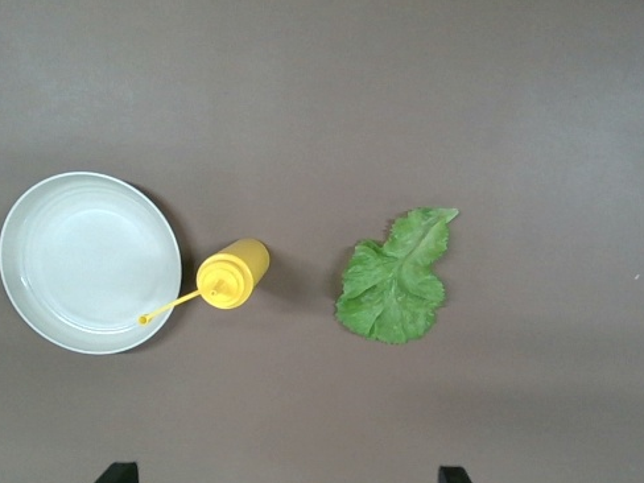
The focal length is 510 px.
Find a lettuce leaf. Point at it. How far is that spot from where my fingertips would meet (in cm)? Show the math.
Where the fingertips would meet: pixel (292, 478), depth ~ 16.4 cm
Lettuce leaf: pixel (392, 296), depth ~ 56.3 cm
Ahead = object depth - fingertip depth = 56.3 - 16.4 = 39.9 cm
Right of the fingertips ~ 8.3 cm
Down from the fingertips ~ -5.6 cm
Straight-line distance = sqrt(ahead**2 + right**2 + down**2) = sqrt(39.9**2 + 8.3**2 + (-5.6)**2) = 41.1 cm
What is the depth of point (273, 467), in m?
0.621
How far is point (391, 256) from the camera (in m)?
0.554
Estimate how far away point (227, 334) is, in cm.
58.9
